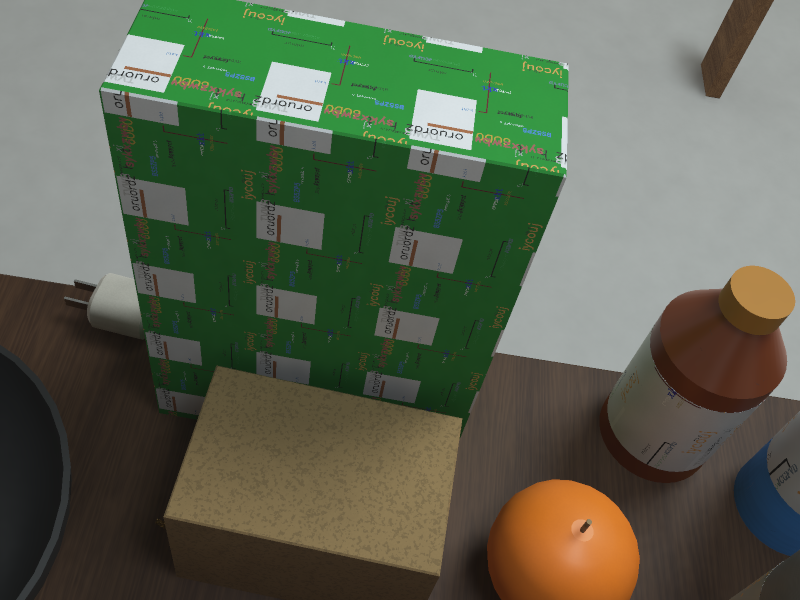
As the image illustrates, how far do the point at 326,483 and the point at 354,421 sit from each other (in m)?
0.033

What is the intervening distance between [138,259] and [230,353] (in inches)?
2.82

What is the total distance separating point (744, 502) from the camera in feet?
1.574

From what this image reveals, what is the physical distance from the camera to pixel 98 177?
150.1 cm

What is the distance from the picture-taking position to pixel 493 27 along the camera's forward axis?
6.194 ft

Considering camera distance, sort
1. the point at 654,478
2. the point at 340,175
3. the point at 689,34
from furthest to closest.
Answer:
the point at 689,34 → the point at 654,478 → the point at 340,175

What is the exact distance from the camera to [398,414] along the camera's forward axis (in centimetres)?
40.6

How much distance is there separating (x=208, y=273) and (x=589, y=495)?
0.202m

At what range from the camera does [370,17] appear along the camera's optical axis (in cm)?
185.3

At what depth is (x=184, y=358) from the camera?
0.425m

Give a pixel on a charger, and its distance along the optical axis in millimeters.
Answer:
(112, 305), 483 millimeters

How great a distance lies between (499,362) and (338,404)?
0.147 metres

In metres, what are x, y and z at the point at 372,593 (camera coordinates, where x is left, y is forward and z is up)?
(0.012, 0.396, -0.132)

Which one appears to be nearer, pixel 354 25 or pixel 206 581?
pixel 354 25

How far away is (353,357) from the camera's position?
40.5cm

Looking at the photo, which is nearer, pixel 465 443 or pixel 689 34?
pixel 465 443

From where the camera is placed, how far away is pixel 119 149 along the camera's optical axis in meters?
0.315

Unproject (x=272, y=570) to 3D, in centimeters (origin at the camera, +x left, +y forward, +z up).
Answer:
(5.7, 39.5, -12.1)
